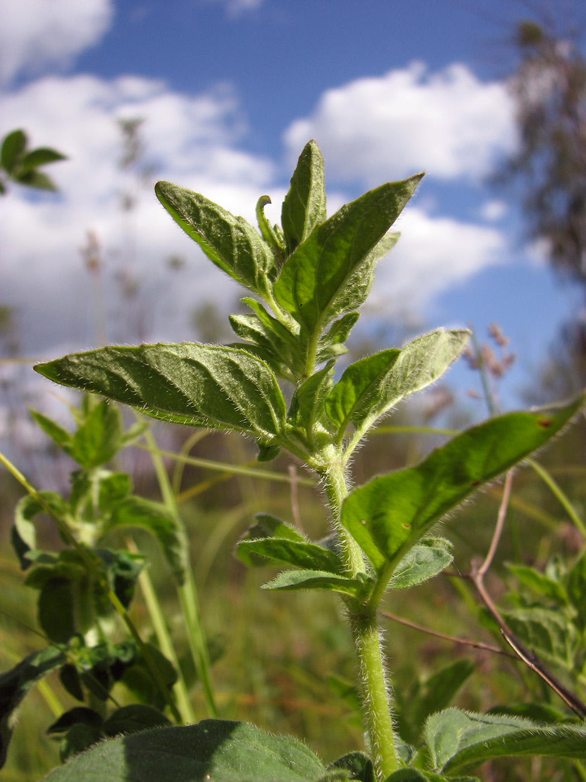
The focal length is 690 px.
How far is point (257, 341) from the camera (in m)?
0.097
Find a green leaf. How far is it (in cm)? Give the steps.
Location: (179, 385)
Opposite edges: (37, 366), (283, 401)
Apparent span = sqrt((283 - 37)^2 + (401 - 366)^2) = 248 px
Real span: about 2.9 cm
Distance = focal length * real span / apparent span = 690 * 2.9 / 248 = 8.1 cm
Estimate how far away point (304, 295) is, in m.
0.088
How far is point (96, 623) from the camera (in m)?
0.114
